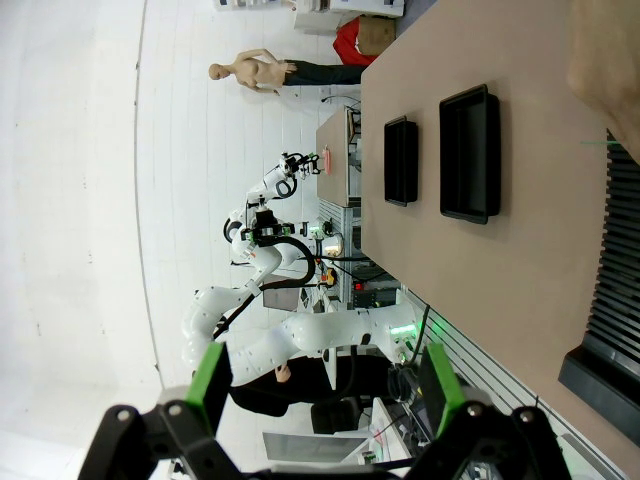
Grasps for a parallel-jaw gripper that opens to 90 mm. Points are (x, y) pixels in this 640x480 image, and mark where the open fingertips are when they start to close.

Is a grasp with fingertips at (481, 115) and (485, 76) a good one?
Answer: Yes

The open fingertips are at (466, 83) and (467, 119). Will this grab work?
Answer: Yes

